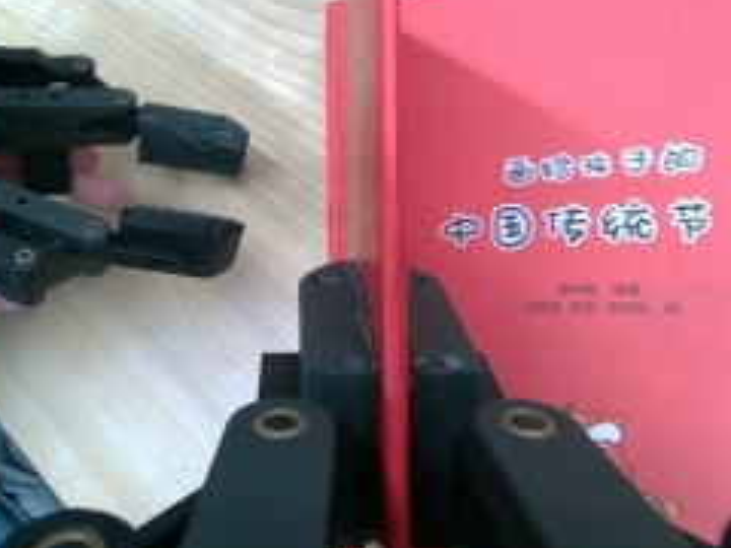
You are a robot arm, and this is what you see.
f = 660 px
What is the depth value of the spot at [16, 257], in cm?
18.3
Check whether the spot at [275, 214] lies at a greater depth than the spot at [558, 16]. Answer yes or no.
yes
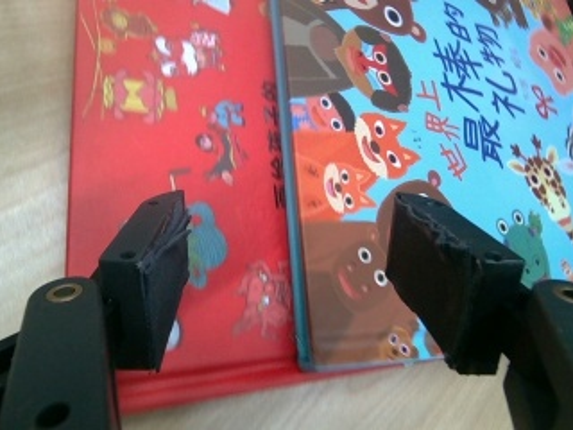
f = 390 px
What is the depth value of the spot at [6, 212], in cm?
10.9
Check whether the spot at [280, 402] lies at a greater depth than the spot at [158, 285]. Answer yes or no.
yes
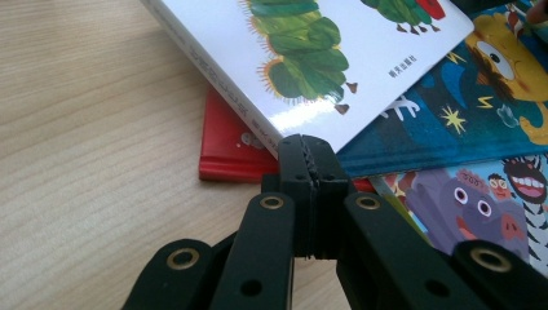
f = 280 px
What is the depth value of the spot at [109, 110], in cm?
13.8
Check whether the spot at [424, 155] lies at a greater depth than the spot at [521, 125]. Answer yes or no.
no
